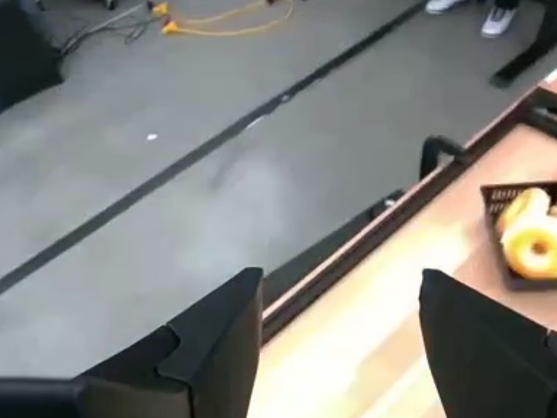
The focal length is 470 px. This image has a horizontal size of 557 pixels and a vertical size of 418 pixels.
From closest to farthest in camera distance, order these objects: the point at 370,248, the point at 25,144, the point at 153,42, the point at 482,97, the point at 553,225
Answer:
the point at 553,225 < the point at 370,248 < the point at 482,97 < the point at 25,144 < the point at 153,42

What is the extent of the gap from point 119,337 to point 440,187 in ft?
4.229

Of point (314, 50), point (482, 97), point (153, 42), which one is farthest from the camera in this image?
point (153, 42)

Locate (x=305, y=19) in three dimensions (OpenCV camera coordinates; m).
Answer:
(0.166, -1.156, 2.849)

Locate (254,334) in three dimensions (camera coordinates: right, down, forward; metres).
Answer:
(-0.005, 0.025, 0.094)

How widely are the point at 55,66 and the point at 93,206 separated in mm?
1092

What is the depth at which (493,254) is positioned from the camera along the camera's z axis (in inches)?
25.34

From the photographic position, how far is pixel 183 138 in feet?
7.408

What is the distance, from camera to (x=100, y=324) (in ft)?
5.452

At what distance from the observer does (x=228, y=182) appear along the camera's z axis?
2035mm

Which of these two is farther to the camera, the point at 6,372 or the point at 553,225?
the point at 6,372

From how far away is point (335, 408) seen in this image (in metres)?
0.546

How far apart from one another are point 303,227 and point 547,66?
1494 millimetres

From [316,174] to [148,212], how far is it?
0.722 metres

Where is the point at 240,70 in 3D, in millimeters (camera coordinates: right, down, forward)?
(-208, -757, 2571)

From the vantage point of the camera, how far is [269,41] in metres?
2.737

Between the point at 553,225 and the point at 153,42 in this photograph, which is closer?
the point at 553,225

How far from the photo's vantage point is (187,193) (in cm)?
201.8

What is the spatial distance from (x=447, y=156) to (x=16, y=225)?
1865 millimetres

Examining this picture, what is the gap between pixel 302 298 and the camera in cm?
63.1

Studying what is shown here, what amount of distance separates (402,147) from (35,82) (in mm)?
2006

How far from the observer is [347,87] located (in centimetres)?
236.1

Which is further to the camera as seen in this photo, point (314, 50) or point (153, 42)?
point (153, 42)
